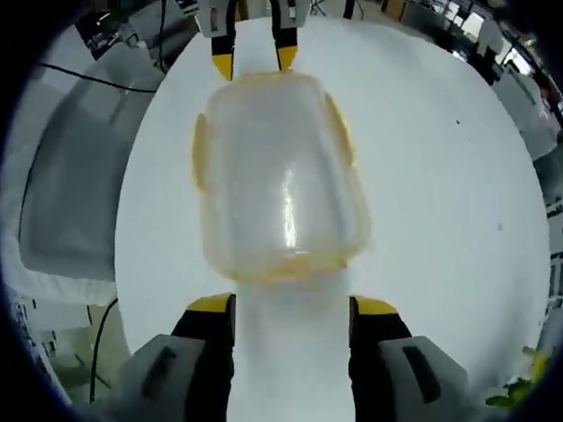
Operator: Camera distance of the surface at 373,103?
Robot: 224 mm
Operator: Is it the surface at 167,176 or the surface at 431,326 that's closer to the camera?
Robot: the surface at 431,326
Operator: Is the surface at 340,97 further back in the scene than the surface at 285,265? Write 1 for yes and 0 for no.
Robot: 1
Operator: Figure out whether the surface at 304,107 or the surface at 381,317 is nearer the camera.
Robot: the surface at 381,317
